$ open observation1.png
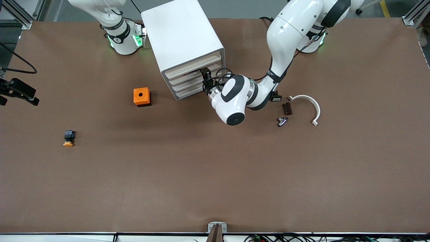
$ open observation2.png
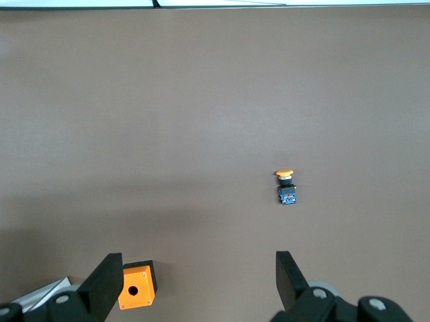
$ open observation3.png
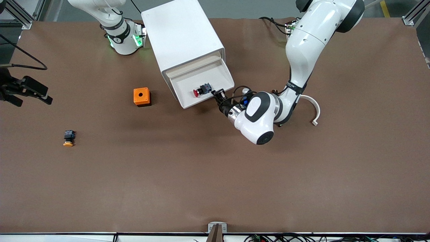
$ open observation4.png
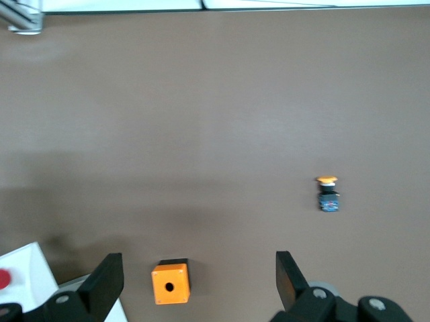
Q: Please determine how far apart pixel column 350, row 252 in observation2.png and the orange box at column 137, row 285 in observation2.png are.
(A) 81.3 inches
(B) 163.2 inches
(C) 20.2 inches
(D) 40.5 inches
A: C
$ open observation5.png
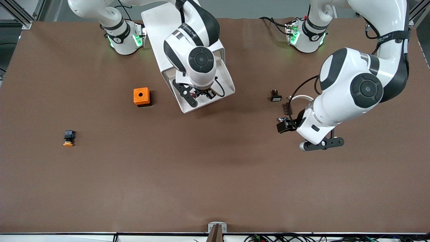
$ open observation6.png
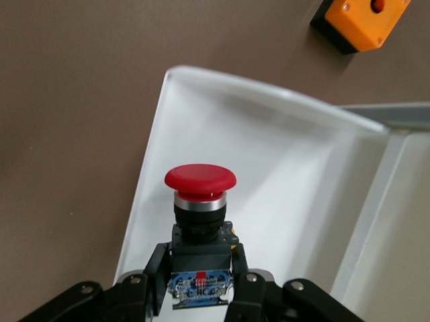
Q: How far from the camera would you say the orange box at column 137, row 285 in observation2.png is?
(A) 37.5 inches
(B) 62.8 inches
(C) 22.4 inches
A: C
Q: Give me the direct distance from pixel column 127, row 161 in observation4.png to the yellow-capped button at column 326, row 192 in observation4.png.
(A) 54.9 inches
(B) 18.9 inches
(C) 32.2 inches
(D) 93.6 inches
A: B
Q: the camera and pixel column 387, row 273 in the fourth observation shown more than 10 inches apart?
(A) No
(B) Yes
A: B
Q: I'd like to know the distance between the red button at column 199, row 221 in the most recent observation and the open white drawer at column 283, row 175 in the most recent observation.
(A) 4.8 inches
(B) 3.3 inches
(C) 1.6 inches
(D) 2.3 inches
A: A
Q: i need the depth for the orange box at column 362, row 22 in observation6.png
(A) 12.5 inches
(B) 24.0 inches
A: A
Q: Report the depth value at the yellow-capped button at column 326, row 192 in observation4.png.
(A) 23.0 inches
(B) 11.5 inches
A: A
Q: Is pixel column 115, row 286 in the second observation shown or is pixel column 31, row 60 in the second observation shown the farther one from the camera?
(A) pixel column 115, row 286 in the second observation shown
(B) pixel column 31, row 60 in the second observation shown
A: B
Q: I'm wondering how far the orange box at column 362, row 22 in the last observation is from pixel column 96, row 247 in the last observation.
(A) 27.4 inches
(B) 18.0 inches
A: B
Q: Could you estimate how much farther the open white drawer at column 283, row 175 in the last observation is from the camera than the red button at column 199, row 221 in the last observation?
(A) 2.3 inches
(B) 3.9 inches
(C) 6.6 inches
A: B
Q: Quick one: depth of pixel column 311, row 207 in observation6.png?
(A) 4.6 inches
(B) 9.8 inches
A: B
